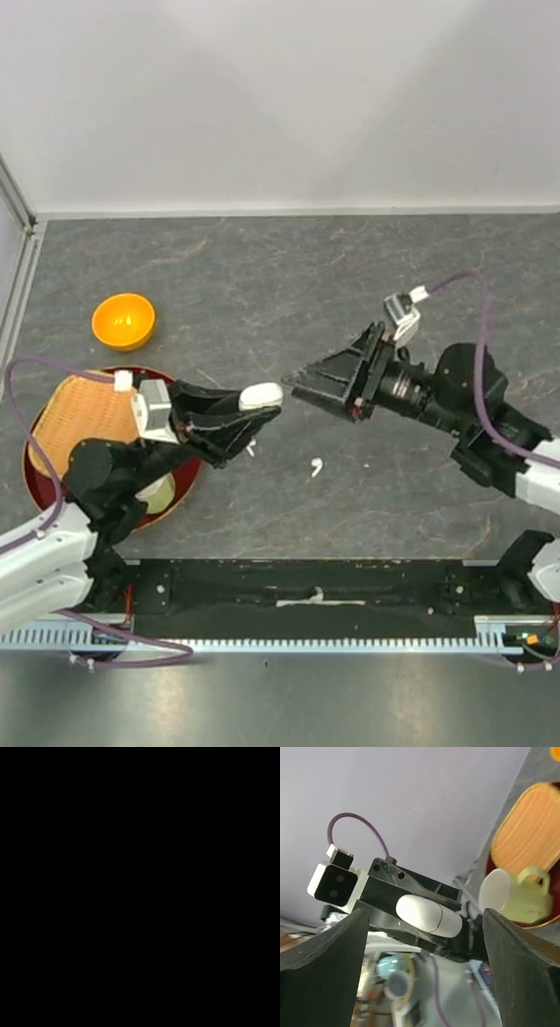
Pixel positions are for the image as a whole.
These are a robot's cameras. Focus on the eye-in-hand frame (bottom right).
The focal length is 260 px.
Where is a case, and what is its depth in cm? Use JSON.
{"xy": [429, 914], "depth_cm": 18.3}
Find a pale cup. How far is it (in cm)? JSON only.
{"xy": [513, 896], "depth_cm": 40.5}
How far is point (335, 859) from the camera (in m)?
0.289
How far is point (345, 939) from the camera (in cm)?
10.7
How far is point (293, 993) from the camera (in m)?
0.065
